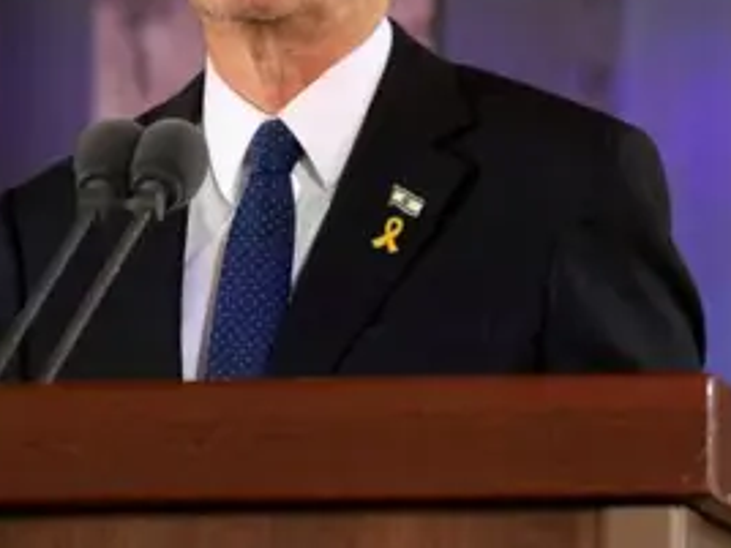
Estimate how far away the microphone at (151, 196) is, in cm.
649.3
